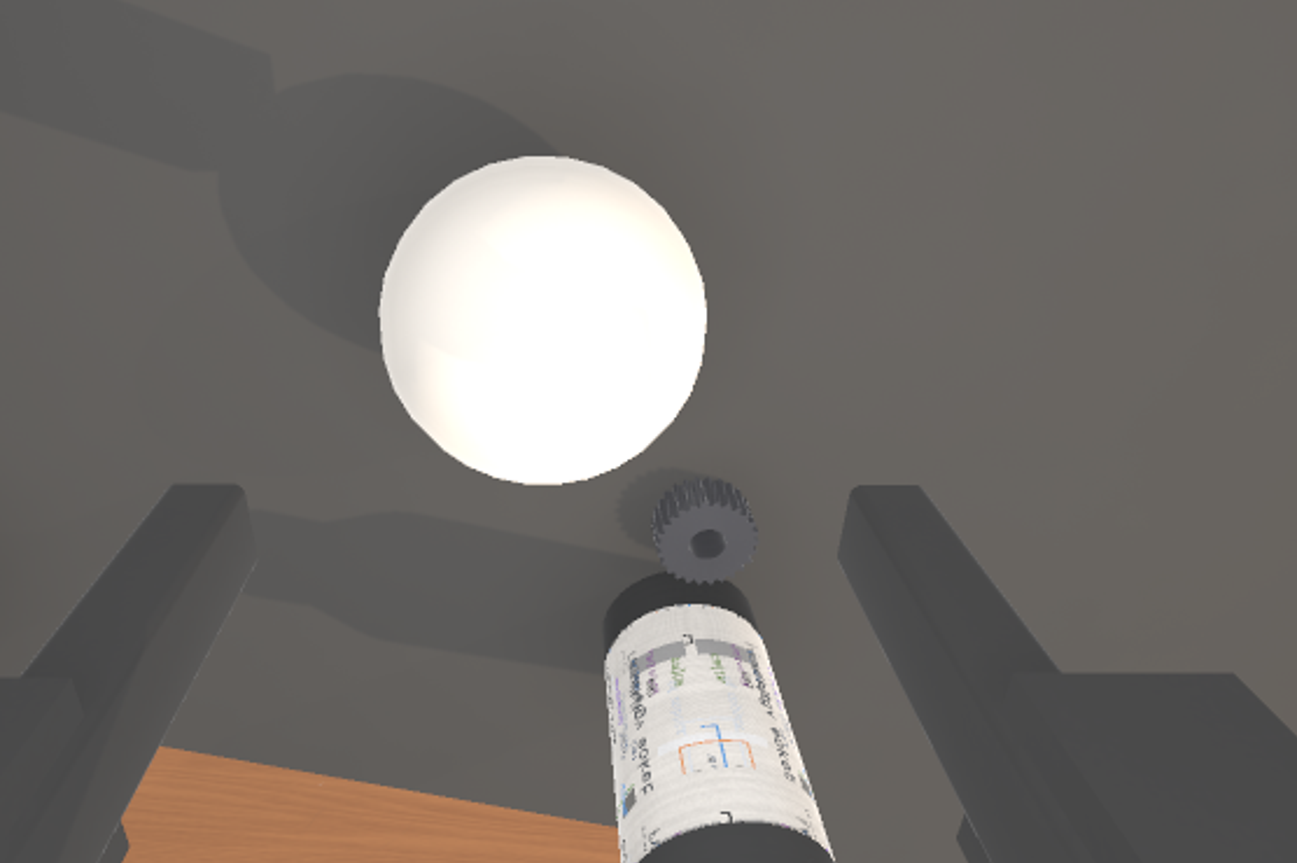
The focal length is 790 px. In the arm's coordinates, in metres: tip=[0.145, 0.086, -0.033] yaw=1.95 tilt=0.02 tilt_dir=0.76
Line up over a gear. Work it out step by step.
Gear: at (707, 546)
Where the gripper would land: (549, 419)
Gap right in the picture ≈ 0.045 m
Gap up in the picture ≈ -0.075 m
Picture right, in the arm's axes = (cos(yaw), sin(yaw)) = (cos(1.95), sin(1.95)) = (-0.370, 0.929)
Picture up, in the arm's axes = (-sin(yaw), cos(yaw)) = (-0.929, -0.370)
Move = gap right × picture right + gap up × picture up = 0.045 × (-0.370, 0.929) + (-0.075) × (-0.929, -0.370) = (0.053, 0.070) m
Target = tip + move = (0.145, 0.086) + (0.053, 0.070) = (0.198, 0.156) m
Distance to move = √(0.053² + 0.070²) = 0.088 m
Lined up before moving (within 0.02 m)? 0.088 ≥ 0.02, so no
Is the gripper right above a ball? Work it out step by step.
Ball: at (542, 320)
Where the gripper would land: (549, 419)
Gap right in the picture ≈ -0.002 m
Gap up in the picture ≈ 0.017 m
Picture right, in the arm's axes = (cos(yaw), sin(yaw)) = (cos(1.95), sin(1.95)) = (-0.370, 0.929)
Picture up, in the arm's axes = (-sin(yaw), cos(yaw)) = (-0.929, -0.370)
Move = gap right × picture right + gap up × picture up = -0.002 × (-0.370, 0.929) + 0.017 × (-0.929, -0.370) = (-0.015, -0.008) m
Target = tip + move = (0.145, 0.086) + (-0.015, -0.008) = (0.130, 0.078) m
Distance to move = √((-0.015)² + (-0.008)²) = 0.017 m
Lined up (within 0.02 m)? 0.017 < 0.02, so yes
